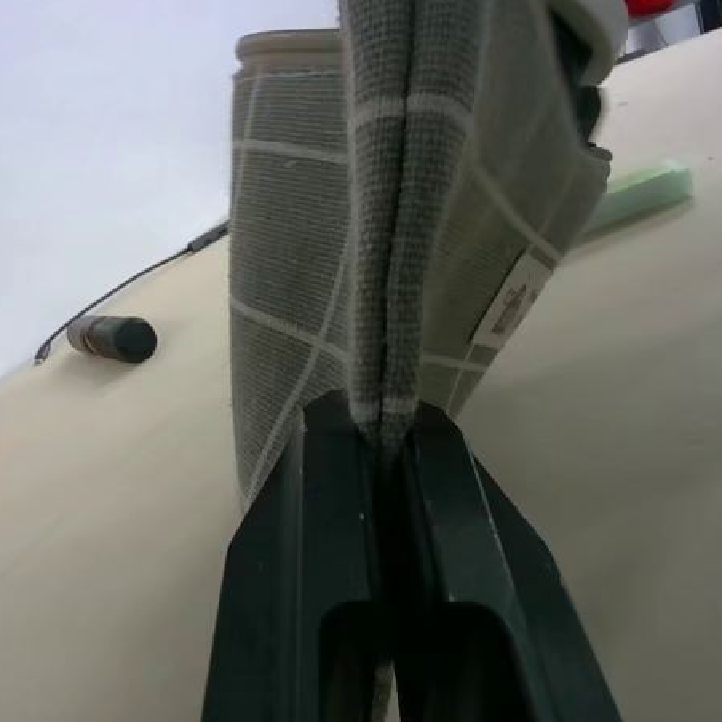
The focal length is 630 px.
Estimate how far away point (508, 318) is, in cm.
14.8
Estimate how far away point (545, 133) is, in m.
0.124
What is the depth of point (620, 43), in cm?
14.4
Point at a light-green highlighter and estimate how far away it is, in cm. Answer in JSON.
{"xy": [639, 194], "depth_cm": 28.0}
